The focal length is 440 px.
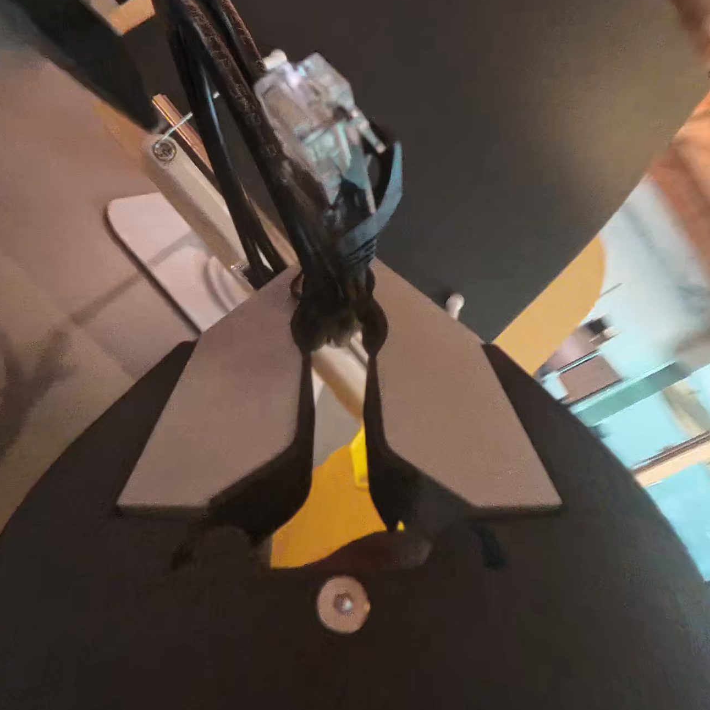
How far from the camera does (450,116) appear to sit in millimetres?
285

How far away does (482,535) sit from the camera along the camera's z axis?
0.215 feet

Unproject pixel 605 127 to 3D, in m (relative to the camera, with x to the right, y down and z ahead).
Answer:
(0.201, -0.185, 0.341)

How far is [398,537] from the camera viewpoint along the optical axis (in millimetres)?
149

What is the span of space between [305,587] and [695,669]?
4.3 centimetres

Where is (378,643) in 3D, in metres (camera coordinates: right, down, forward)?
(0.002, 0.030, 0.051)

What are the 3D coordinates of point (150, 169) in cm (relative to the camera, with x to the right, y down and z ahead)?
(-11.0, -10.0, 22.2)

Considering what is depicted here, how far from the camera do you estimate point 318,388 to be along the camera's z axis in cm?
42.6

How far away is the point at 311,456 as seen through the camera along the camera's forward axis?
0.260ft

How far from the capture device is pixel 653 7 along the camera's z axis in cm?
36.1

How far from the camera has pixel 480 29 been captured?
0.943ft

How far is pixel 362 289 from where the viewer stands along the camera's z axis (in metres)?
0.11

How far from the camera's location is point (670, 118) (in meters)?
0.38
